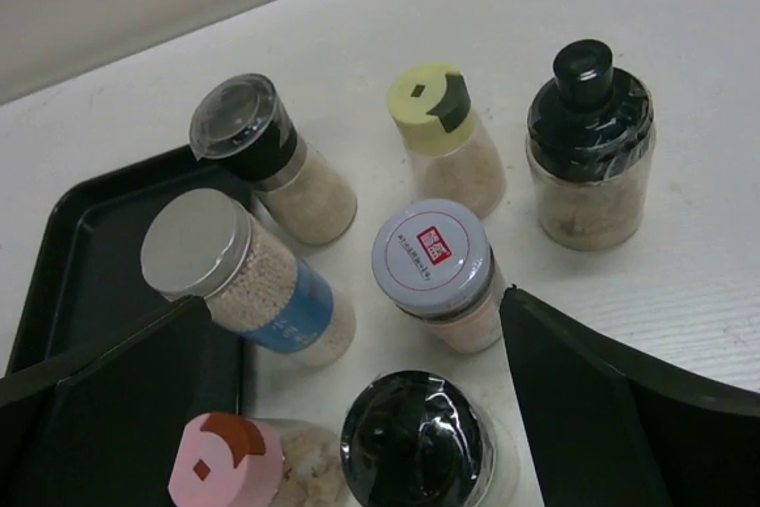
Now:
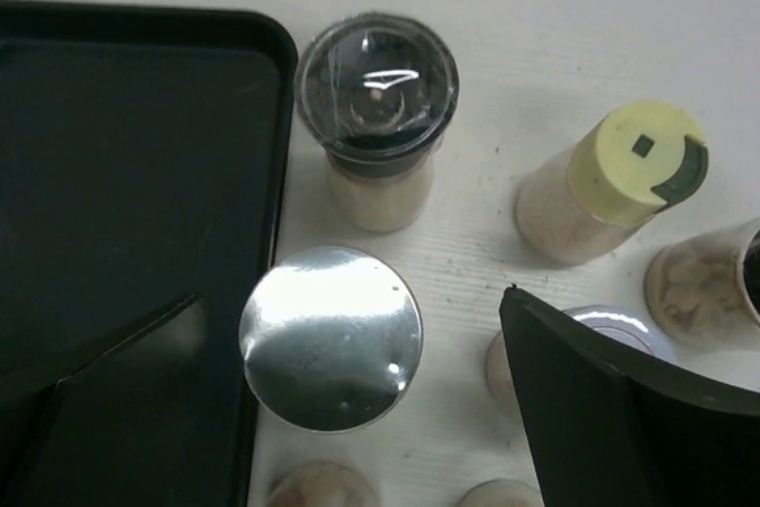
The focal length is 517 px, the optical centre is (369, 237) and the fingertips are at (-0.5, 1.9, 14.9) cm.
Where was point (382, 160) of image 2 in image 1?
[236, 150]
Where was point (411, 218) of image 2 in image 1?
[342, 224]
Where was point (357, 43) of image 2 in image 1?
[216, 98]
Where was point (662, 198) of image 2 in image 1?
[435, 116]
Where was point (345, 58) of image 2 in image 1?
[211, 107]
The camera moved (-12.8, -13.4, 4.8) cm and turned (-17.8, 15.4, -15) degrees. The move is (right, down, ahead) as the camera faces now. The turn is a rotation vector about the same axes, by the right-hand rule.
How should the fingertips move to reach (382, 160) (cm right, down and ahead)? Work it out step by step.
In image 1: (236, 150)
Lens distortion: small
With the camera's turn undone = (236, 150) rotated by (17.8, -15.4, 15) degrees = (104, -115)
Disparity in x = 104 - 382 = -278 px
Pixels from centre = 104 - 369 = -265 px
Depth = (focal length · move right - pixels from centre · move ahead) / disparity = (517 · (-12.8) - (-265) · 4.8) / (-278) = (-6617.6 - (-1272)) / (-278) = -5345.6 / (-278) = 19.2 cm
Right of the camera = (x - centre x) · depth / focal length = (382 - 369) · 19.2 / 517 = 0.5 cm
Down from the camera = (y - centre y) · depth / focal length = (160 - 237) · 19.2 / 517 = -2.9 cm
Offset = (right, down, depth) - fingertips = (0.5, -2.9, 19.2) - (-0.5, 1.9, 14.9) = (1.0, -4.8, 4.3) cm
Would the fingertips close on that exact spot? no
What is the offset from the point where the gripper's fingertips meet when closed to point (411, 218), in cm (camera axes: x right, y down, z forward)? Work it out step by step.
In image 1: (342, 224)
Lens distortion: small
With the camera's turn undone = (342, 224) rotated by (17.8, -15.4, 15) degrees = (219, 25)
Disparity in y = 25 - 218 = -193 px
Pixels from centre = 25 - 237 = -212 px
Depth = (focal length · move down - pixels from centre · move ahead) / disparity = (517 · (-13.4) - (-212) · 4.8) / (-193) = (-6927.8 - (-1017.6)) / (-193) = -5910.2 / (-193) = 30.6 cm
Right of the camera = (x - centre x) · depth / focal length = (411 - 369) · 30.6 / 517 = 2.5 cm
Down from the camera = (y - centre y) · depth / focal length = (218 - 237) · 30.6 / 517 = -1.1 cm
Offset = (right, down, depth) - fingertips = (2.5, -1.1, 30.6) - (-0.5, 1.9, 14.9) = (3.0, -3.0, 15.7) cm
Would the fingertips close on that exact spot? no
